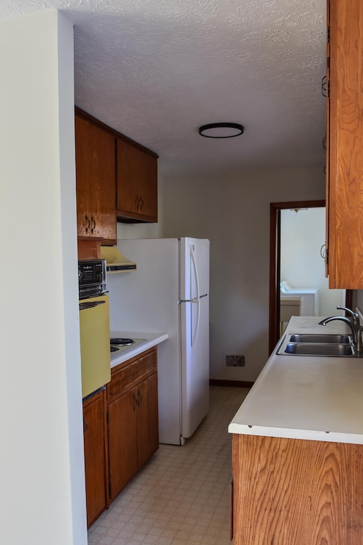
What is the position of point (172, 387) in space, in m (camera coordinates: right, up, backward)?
(-0.07, -0.87, -3.60)

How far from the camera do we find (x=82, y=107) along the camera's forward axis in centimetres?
277

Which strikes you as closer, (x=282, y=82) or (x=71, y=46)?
(x=71, y=46)

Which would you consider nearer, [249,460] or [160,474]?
[249,460]

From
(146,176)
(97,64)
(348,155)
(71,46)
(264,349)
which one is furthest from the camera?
(264,349)

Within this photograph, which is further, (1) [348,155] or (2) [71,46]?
(2) [71,46]

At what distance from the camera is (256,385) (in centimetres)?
212

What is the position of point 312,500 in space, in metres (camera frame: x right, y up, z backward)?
(0.45, -0.78, -1.60)

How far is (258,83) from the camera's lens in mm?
2444

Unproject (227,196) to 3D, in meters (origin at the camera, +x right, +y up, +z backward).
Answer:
(0.48, 0.79, -5.06)

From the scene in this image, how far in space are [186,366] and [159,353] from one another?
0.76 feet

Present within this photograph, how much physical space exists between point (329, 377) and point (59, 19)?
1888 mm

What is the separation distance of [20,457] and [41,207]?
0.99 meters

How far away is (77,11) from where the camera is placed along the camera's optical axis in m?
1.74

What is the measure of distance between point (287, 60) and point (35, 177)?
1239 mm

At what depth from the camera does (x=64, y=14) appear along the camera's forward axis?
5.77 feet

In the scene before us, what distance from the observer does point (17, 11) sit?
177cm

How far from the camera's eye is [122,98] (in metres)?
2.63

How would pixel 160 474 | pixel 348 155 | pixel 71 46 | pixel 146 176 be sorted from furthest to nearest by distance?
pixel 146 176
pixel 160 474
pixel 71 46
pixel 348 155

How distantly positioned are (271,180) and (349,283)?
362cm

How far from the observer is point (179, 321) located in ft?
11.7

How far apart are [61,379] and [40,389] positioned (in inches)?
4.0

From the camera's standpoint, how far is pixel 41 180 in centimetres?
180
